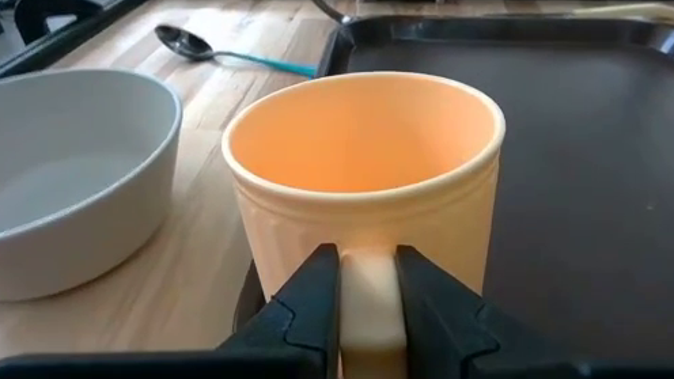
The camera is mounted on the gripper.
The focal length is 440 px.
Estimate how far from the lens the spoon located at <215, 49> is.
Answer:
approx. 0.482 m
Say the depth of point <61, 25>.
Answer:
approx. 0.530 m
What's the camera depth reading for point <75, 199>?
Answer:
approx. 0.292 m
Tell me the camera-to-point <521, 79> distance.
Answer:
approx. 0.402 m
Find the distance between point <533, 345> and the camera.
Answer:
approx. 0.061 m
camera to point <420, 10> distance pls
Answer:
approx. 0.565 m
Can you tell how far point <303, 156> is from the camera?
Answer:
approx. 0.177 m
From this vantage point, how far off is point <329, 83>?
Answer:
approx. 0.172 m
